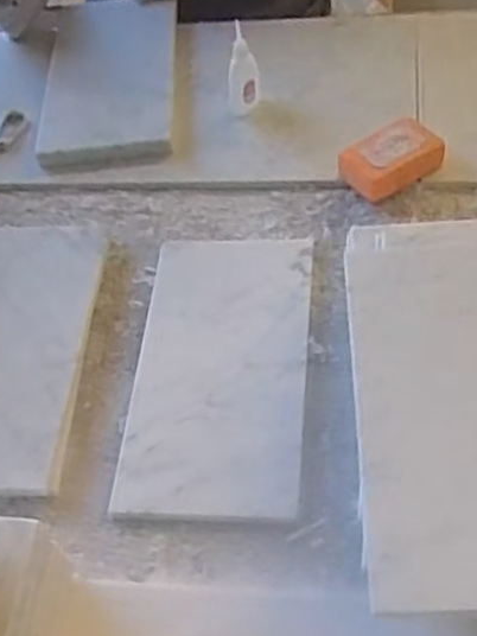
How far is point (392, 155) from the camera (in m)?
0.82
